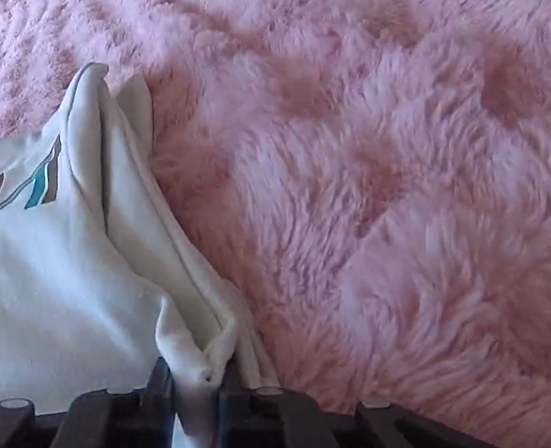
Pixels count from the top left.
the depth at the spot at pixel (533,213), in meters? Roughly 0.120 m.
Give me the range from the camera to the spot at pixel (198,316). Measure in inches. Roughly 5.3 in.
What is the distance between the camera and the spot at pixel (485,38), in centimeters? Roughly 17.3 cm.
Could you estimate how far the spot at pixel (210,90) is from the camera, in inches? Roughly 9.7 in.
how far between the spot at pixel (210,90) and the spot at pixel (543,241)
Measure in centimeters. Roughly 18.5 cm.
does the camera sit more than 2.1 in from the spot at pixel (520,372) Yes.
